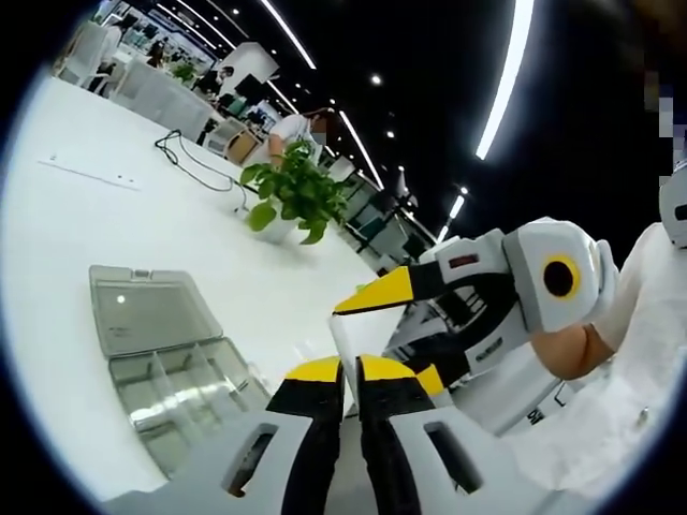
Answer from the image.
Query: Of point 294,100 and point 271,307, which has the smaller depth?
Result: Point 271,307.
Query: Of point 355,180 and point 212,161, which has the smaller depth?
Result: Point 212,161.
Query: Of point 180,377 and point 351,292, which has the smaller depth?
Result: Point 180,377.
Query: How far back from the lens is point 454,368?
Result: Approx. 0.118 metres.
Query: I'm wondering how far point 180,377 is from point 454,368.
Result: Approx. 0.268 metres.
